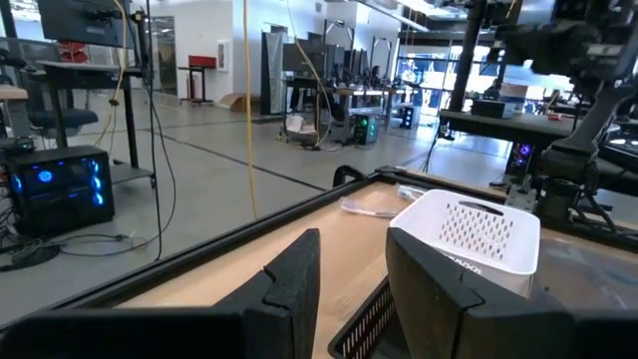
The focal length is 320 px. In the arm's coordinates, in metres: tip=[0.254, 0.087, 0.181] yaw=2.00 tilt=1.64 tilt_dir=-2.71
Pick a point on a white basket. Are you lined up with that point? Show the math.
White basket: pixel (481, 232)
Going straight down, the gripper lands: below the image
Gap right in the image ≈ 0.235 m
Gap up in the image ≈ 0.323 m
Image right, in the arm's axes = (cos(yaw), sin(yaw)) = (cos(2.00), sin(2.00)) = (-0.416, 0.909)
Image up, in the arm's axes = (-sin(yaw), cos(yaw)) = (-0.909, -0.416)
Move = gap right * image right + gap up * image up = 0.235 * (-0.416, 0.909) + 0.323 * (-0.909, -0.416) = (-0.391, 0.079) m
New position = tip + move = (0.254, 0.087) + (-0.391, 0.079) = (-0.137, 0.166) m
Distance to move = sqrt((-0.391)^2 + 0.079^2) = 0.399 m
Lined up (within 0.02 m)? 0.399 >= 0.02, so no
